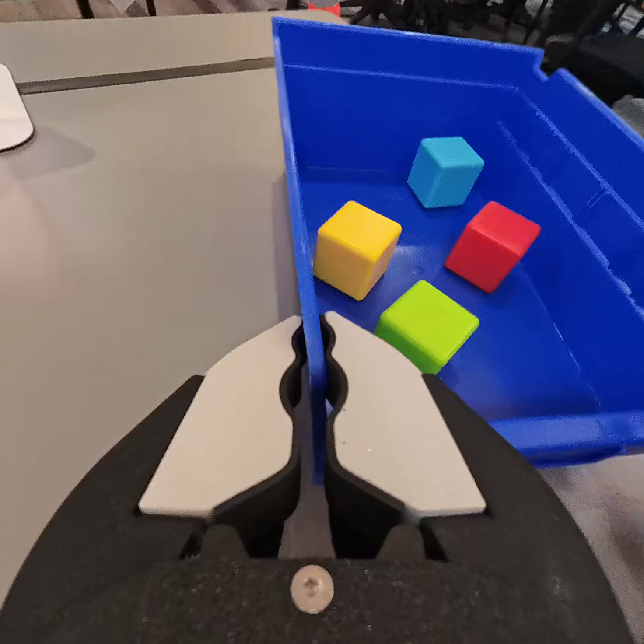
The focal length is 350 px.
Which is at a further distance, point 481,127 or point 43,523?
point 481,127

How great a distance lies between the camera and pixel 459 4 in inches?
117.24

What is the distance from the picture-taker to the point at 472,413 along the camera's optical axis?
0.082 m

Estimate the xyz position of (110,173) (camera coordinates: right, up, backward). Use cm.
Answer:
(-17.4, 12.0, -29.6)

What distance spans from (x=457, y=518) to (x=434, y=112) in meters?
0.336

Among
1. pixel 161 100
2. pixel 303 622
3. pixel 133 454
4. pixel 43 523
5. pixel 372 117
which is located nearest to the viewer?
pixel 303 622

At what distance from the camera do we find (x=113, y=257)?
0.801 ft

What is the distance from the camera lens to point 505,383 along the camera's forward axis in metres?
0.219

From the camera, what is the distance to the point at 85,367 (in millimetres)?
194

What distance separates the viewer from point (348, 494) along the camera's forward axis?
0.067m

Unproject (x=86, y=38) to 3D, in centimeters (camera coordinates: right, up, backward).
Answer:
(-27.6, 33.2, -43.5)

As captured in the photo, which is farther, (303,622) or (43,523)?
(43,523)

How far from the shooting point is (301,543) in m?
0.157

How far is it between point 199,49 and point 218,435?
1.783 ft

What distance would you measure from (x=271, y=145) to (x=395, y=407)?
0.336 meters

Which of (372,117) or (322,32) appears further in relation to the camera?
(372,117)

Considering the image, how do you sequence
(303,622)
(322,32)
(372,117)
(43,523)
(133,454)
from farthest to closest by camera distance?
(372,117), (322,32), (43,523), (133,454), (303,622)

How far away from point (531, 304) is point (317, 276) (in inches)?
6.32

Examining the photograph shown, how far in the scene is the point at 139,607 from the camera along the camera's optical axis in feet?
0.146

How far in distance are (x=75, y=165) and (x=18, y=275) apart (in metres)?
0.123

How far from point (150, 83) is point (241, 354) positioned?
424 millimetres

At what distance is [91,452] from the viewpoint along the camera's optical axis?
6.63 inches

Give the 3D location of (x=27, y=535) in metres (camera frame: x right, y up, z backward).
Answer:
(-0.127, -0.093, -0.145)
